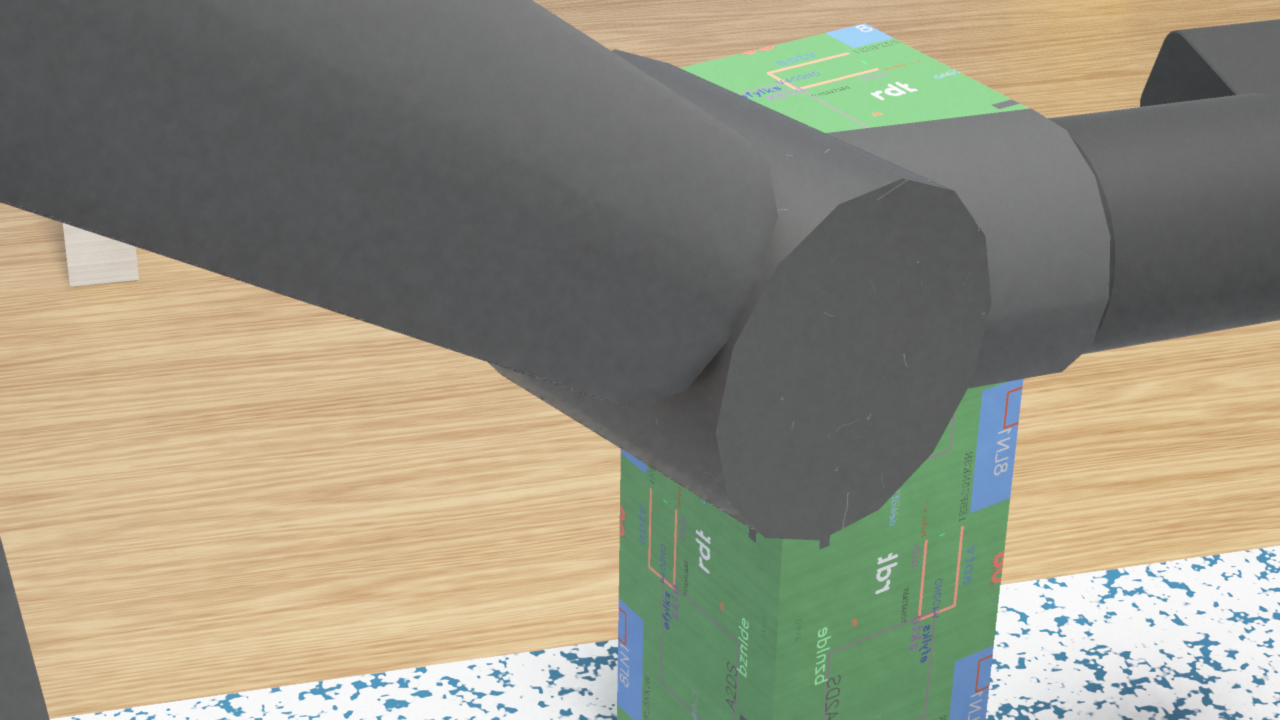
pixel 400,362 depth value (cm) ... 261.5
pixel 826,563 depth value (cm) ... 55.7
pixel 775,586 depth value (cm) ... 55.3
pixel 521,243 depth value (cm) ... 32.4
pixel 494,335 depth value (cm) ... 34.7
